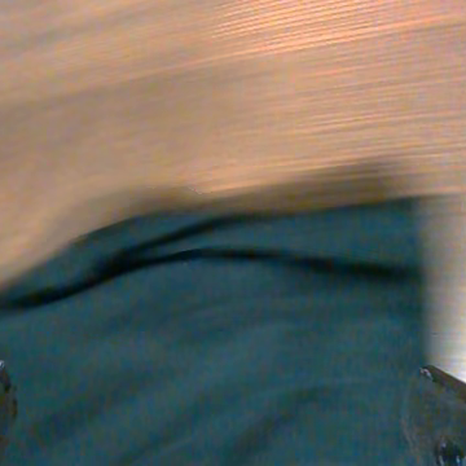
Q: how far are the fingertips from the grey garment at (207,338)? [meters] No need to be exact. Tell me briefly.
I estimate 0.15 m.
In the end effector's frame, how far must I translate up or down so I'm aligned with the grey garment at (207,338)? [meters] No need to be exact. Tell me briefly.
The gripper should go 0.09 m down.
